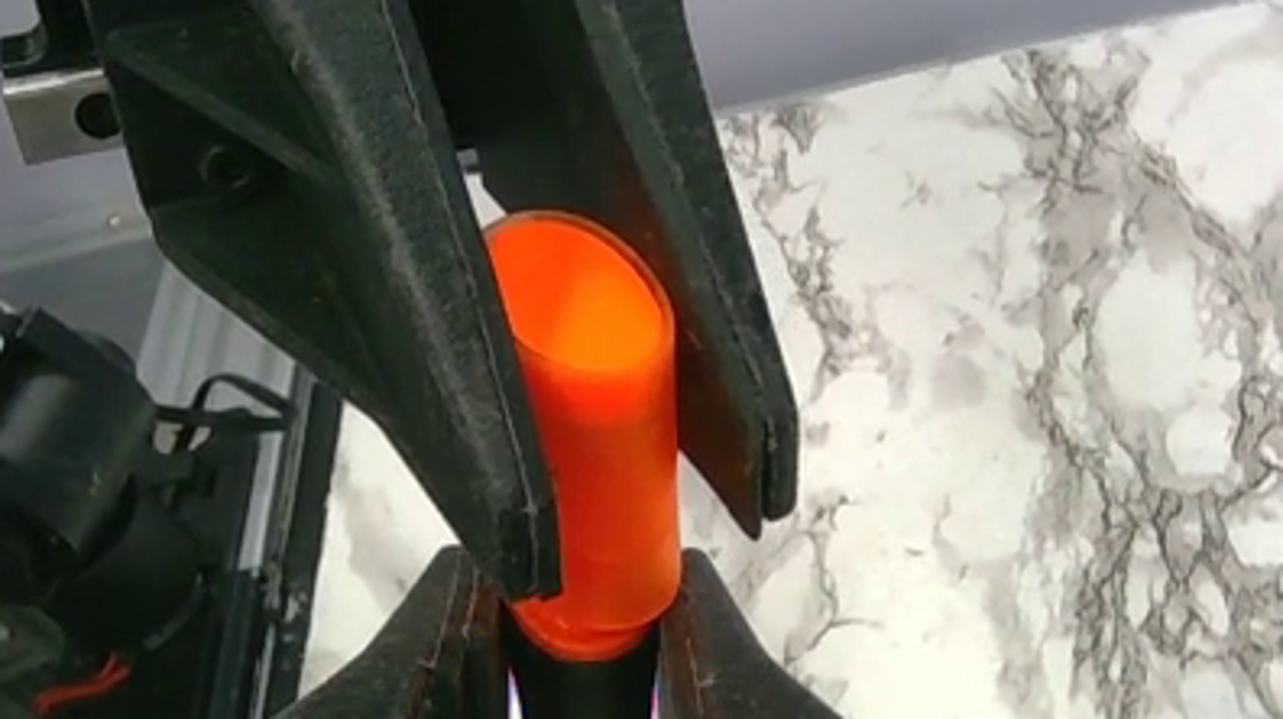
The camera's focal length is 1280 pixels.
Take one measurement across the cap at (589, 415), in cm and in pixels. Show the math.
Physical size ≈ 4.3 cm
Endpoints: (575, 217), (607, 660)
Size in pixels = √((607 - 575)² + (660 - 217)²) = 444 px
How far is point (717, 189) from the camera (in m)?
0.106
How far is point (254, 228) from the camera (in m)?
0.143
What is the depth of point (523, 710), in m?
0.134
